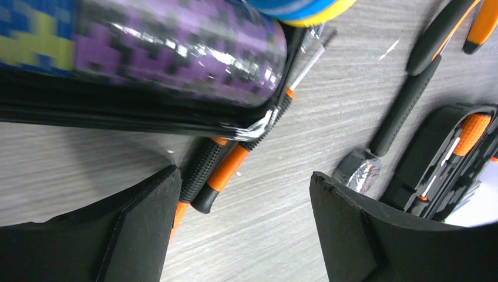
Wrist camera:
Setting something down next to the screwdriver near (225, 170) but not between the orange ribbed handle near (476, 123) and the screwdriver near (225, 170), which side of the screwdriver near (225, 170) should it go, left or right?
Left

Scanning the image like a line of English text, which would you come to first, the orange ribbed handle near (476, 123) or the screwdriver near (225, 170)?
The screwdriver

